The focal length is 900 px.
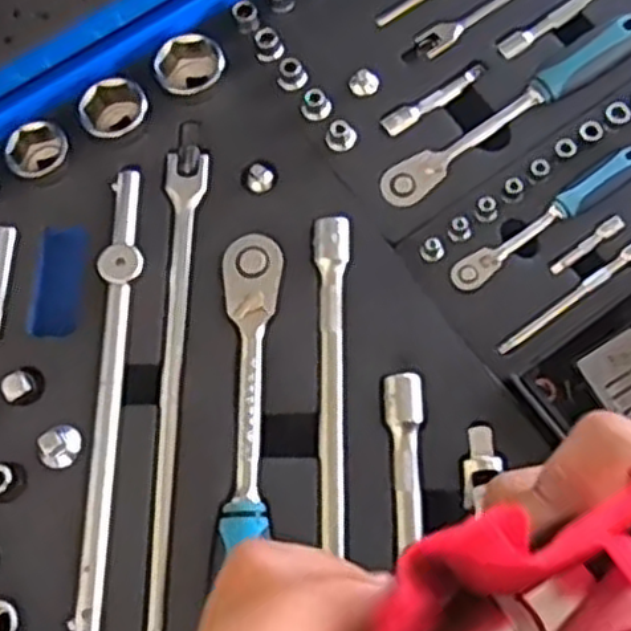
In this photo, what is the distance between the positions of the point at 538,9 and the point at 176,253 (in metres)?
0.266

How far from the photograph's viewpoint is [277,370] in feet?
1.590

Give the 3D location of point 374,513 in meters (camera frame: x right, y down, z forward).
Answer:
(0.030, 0.097, 0.457)

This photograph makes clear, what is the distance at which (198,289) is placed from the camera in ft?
1.639

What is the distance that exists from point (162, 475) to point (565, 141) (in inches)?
11.19

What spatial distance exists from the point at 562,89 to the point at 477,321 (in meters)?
0.151

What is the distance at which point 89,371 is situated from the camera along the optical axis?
49.3 centimetres

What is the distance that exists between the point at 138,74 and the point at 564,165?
25.5cm

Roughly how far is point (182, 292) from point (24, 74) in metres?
0.169

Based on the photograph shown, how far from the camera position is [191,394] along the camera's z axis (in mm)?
484

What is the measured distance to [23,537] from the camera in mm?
467

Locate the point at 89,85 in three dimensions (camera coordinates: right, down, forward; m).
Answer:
(-0.135, -0.138, 0.534)

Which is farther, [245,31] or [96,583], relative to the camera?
[245,31]

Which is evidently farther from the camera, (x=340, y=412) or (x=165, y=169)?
(x=165, y=169)

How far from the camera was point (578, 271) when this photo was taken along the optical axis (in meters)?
0.485

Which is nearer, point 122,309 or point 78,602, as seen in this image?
point 78,602

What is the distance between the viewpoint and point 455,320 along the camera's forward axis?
1.582 feet

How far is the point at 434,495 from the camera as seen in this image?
18.06 inches

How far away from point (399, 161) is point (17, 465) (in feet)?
0.858

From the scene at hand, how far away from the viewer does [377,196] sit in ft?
1.663

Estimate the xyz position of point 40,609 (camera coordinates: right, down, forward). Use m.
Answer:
(-0.130, 0.138, 0.453)
